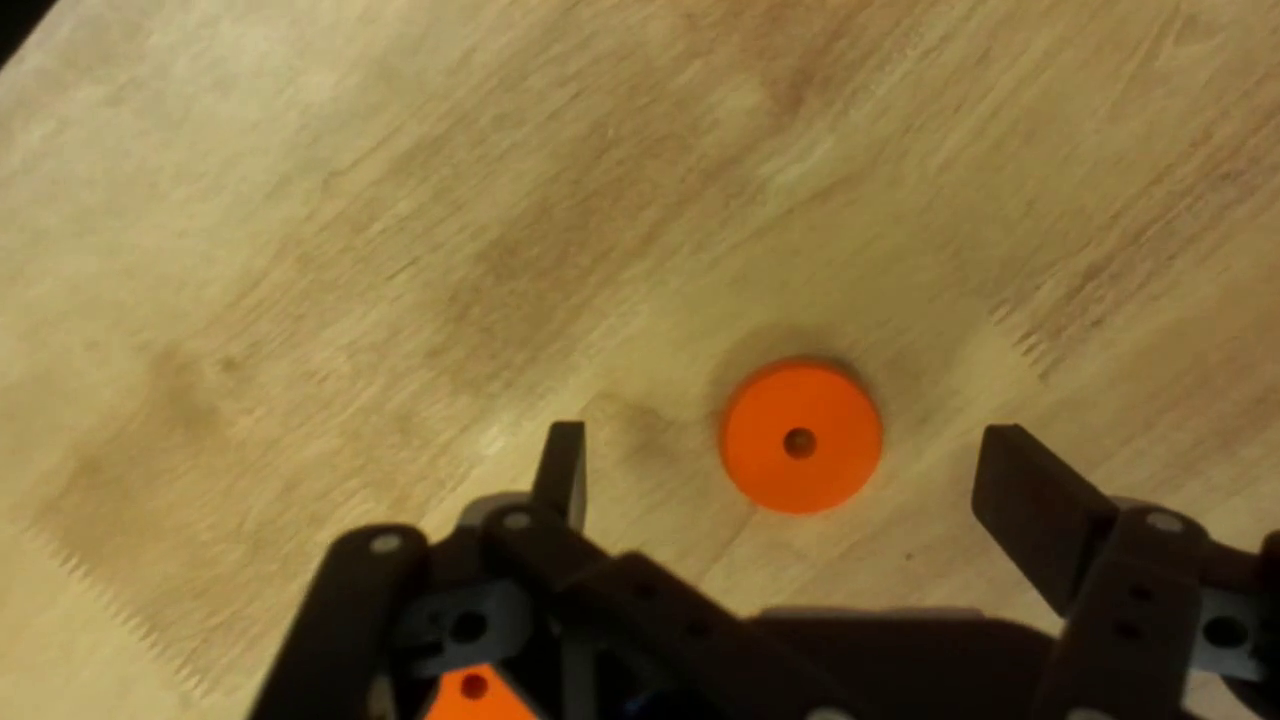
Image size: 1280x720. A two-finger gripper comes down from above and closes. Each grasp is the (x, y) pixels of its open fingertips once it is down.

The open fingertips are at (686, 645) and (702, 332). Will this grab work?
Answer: No

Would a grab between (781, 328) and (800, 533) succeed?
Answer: Yes

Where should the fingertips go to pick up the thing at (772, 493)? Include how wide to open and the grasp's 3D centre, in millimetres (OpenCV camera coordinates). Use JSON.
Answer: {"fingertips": [[688, 487], [909, 373]], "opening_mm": 59, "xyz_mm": [37, 16, 176]}

